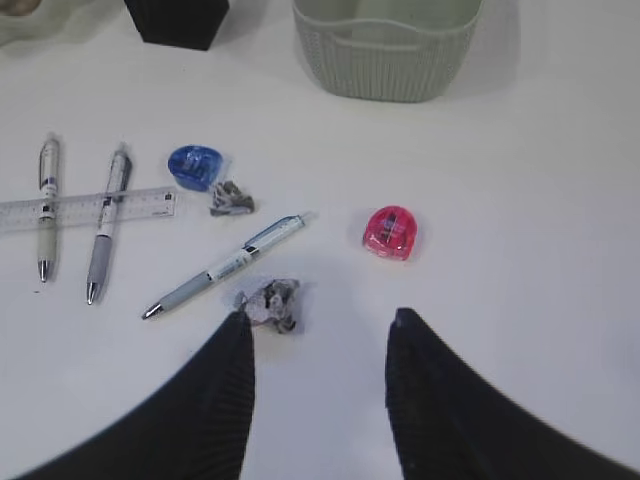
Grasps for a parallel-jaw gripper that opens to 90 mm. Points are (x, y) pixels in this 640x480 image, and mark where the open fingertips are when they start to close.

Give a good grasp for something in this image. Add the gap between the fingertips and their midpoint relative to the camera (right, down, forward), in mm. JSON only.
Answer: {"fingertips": [[349, 231], [428, 240]], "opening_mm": 61, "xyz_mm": [51, 11, 376]}

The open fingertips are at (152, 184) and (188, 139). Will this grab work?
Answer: No

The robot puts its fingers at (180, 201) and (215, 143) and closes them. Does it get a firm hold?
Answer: Yes

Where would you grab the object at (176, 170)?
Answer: [[162, 167], [231, 176]]

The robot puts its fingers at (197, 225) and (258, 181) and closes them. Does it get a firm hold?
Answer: Yes

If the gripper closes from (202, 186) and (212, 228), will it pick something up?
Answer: No

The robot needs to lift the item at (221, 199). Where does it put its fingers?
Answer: [[230, 179], [234, 222]]

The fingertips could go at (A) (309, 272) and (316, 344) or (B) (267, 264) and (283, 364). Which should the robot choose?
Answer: B

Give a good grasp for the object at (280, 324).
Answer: [[268, 277], [271, 350]]

